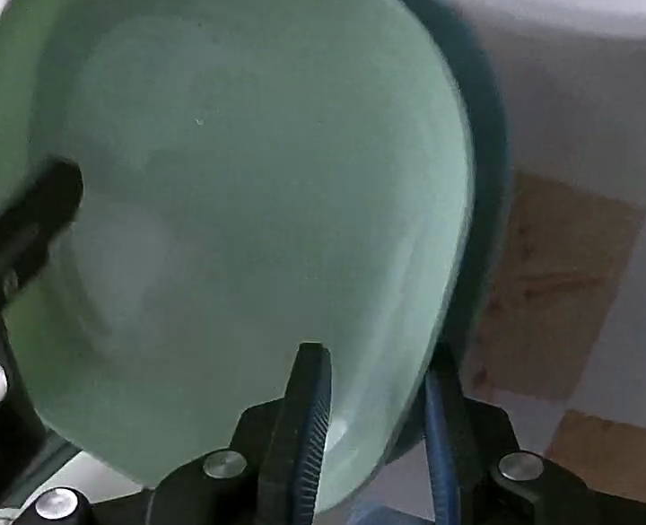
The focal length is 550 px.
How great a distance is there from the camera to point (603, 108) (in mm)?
153

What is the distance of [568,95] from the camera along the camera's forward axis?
15.6 centimetres

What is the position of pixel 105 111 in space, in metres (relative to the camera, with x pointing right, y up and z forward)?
(-0.070, 0.046, 0.162)

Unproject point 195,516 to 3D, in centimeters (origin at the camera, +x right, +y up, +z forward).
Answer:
(-1.7, -3.3, 6.6)

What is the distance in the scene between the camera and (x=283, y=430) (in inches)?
3.42

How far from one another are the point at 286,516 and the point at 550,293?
0.140 metres

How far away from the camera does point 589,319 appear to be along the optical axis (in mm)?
178

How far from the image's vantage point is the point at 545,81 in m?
0.157

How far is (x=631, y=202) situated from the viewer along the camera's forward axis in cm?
16.0

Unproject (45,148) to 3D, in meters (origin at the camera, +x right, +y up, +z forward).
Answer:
(-0.093, 0.035, 0.164)

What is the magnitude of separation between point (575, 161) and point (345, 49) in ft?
0.278

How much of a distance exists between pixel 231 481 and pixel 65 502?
0.025 metres

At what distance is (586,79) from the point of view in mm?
151

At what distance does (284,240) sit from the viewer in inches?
6.31

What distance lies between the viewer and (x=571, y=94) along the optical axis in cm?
15.5

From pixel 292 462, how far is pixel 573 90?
0.139 m
